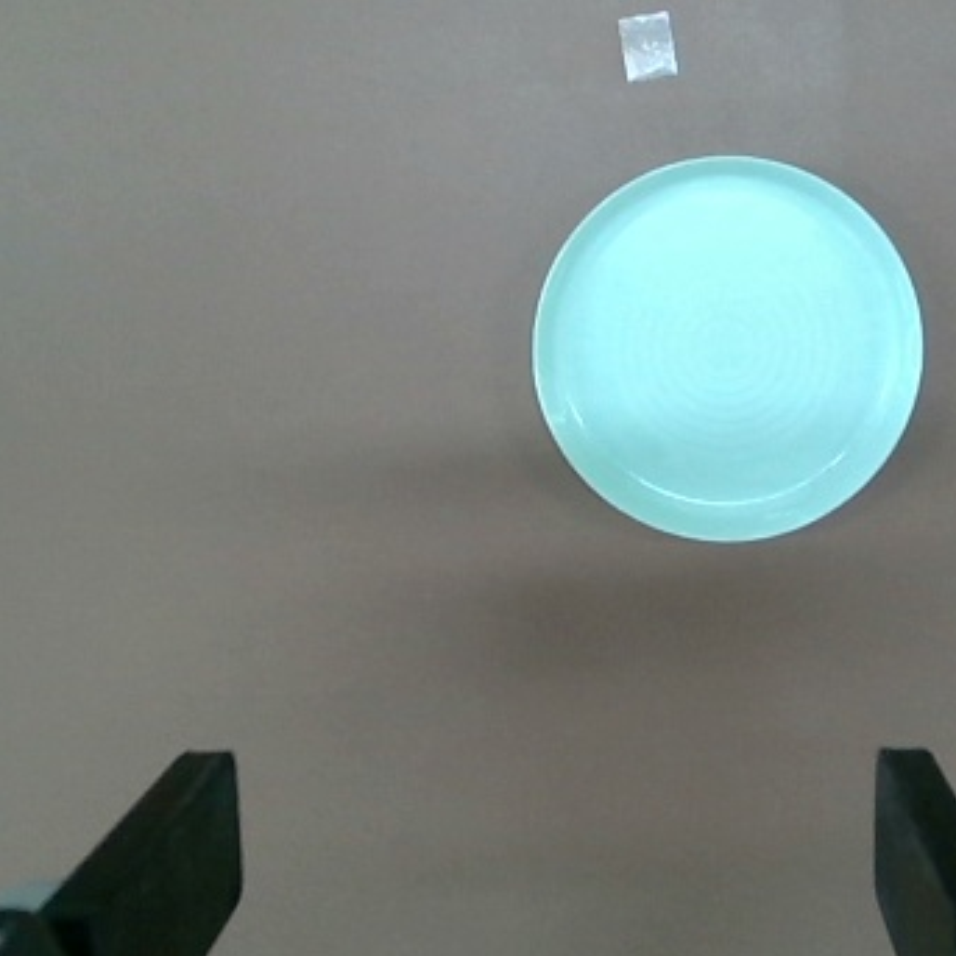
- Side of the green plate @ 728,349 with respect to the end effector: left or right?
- Right.
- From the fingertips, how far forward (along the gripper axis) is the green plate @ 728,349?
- 364 mm.
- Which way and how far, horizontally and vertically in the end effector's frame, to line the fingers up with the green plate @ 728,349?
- 59 mm right, 38 mm up.
